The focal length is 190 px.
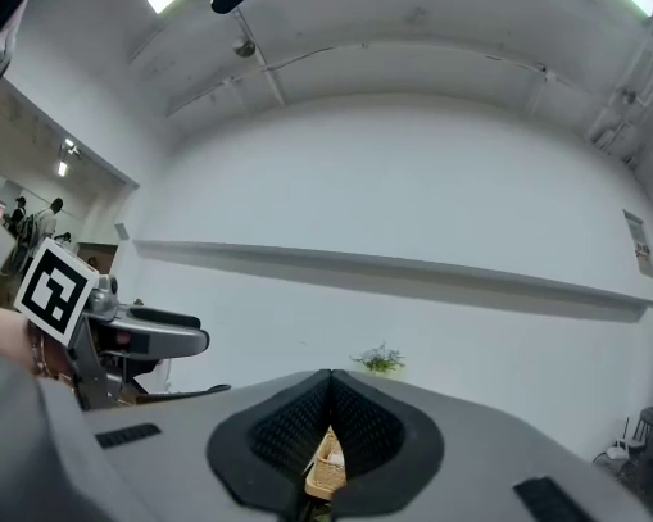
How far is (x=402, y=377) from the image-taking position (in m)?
0.82

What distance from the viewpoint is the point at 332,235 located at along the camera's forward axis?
103.3 centimetres

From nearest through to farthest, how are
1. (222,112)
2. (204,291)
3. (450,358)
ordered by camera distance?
1. (450,358)
2. (204,291)
3. (222,112)

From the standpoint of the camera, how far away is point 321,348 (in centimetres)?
98.2

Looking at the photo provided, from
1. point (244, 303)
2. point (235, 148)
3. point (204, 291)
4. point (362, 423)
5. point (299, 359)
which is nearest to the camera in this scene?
point (362, 423)

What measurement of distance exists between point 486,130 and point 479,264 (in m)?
1.13

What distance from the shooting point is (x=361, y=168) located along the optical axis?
1156 millimetres

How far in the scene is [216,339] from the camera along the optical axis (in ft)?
3.87

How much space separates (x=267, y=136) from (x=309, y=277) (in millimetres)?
1391

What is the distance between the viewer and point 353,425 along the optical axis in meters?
0.07

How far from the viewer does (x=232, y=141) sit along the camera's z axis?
1.78 m

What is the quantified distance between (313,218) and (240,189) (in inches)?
29.08

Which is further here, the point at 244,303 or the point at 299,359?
the point at 244,303

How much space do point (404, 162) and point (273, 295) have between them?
3.806ft

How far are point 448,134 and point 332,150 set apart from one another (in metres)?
0.82

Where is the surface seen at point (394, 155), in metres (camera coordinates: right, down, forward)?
(0.424, -0.679, 1.130)

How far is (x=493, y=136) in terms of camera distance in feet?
3.28

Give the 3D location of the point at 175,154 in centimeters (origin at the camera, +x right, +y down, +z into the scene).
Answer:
(-219.1, -158.0, 227.1)

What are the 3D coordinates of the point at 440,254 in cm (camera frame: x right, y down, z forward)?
(54.2, -3.8, 83.9)

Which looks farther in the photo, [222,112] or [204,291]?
[222,112]

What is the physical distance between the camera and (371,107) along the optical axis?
139.2cm

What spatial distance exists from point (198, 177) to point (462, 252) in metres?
2.29

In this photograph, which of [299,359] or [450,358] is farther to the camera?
[299,359]
